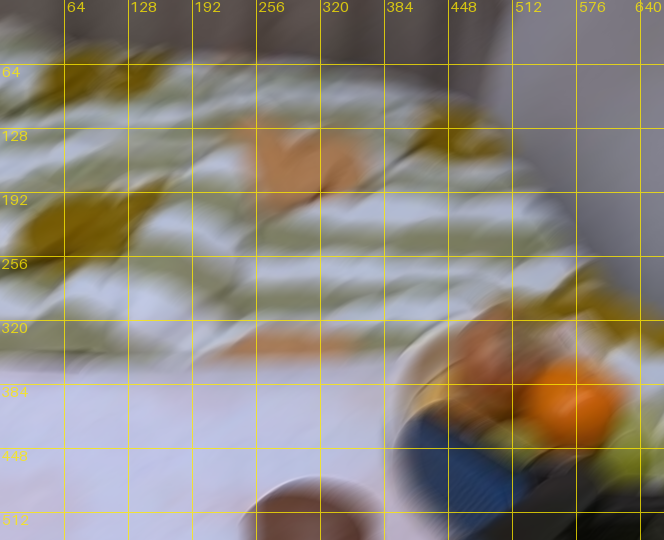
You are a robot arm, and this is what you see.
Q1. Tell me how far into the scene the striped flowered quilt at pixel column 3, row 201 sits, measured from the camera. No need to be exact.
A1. approx. 0.83 meters

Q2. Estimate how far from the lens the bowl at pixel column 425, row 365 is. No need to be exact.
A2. approx. 0.47 meters

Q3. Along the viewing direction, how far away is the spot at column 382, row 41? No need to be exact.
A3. approx. 1.58 meters

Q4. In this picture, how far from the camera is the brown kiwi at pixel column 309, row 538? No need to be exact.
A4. approx. 0.34 meters

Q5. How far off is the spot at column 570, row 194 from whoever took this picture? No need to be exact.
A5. approx. 1.27 meters

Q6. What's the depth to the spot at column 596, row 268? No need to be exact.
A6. approx. 1.20 meters

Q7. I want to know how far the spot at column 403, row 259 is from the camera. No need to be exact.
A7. approx. 0.94 meters

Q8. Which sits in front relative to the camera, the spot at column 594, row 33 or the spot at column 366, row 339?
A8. the spot at column 366, row 339

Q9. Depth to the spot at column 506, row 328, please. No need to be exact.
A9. approx. 0.45 meters

